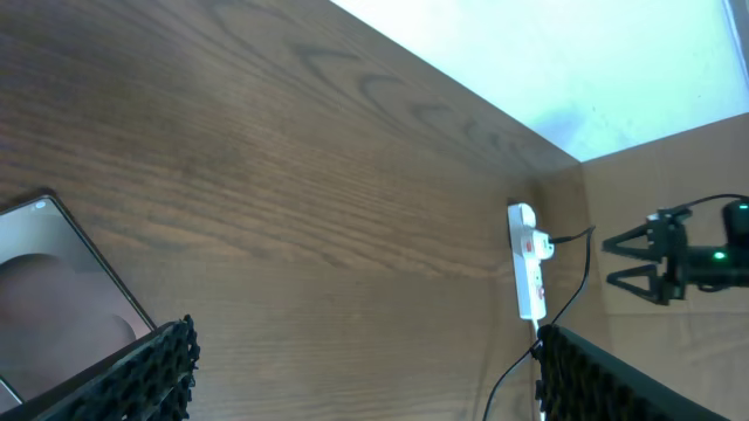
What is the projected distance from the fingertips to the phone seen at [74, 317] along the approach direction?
approximately 12.5 centimetres
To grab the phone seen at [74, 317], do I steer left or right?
left
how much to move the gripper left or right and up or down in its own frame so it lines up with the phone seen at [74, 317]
left 20.4 centimetres, down 10.4 centimetres
